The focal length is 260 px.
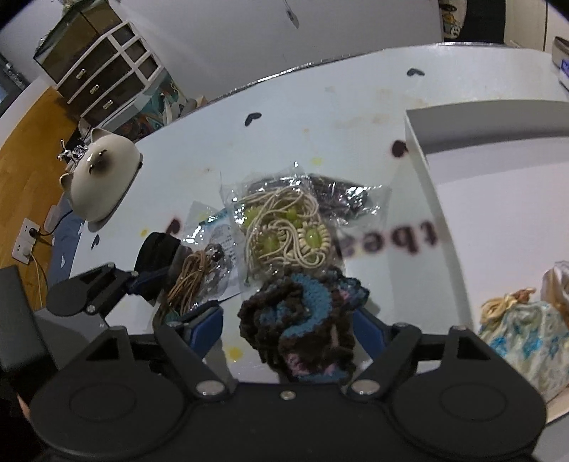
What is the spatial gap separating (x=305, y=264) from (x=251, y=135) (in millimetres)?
230

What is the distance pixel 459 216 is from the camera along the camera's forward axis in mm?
199

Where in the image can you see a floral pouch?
(523,338)

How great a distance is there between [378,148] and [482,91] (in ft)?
0.66

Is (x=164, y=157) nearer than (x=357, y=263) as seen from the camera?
No

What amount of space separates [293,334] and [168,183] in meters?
0.33

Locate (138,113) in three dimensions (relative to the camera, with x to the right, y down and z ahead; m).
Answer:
(-0.519, -0.459, 0.714)

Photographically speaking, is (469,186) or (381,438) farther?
(469,186)

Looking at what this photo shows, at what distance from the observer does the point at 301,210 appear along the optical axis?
0.22 metres

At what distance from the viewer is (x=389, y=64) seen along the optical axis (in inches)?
12.65

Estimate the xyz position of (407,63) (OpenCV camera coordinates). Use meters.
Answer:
(0.185, -0.289, 0.311)

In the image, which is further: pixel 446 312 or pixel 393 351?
pixel 446 312

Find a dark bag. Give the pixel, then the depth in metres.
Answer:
[341, 199], 0.234 metres

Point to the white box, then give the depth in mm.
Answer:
[416, 149], 194 mm

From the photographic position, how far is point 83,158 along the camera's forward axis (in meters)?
0.34

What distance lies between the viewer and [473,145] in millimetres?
217

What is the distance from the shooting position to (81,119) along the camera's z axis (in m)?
0.82

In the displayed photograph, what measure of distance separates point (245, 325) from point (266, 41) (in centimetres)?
104.7

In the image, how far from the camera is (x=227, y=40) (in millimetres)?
771

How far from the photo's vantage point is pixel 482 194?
0.20 metres

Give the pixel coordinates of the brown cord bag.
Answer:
[192, 277]
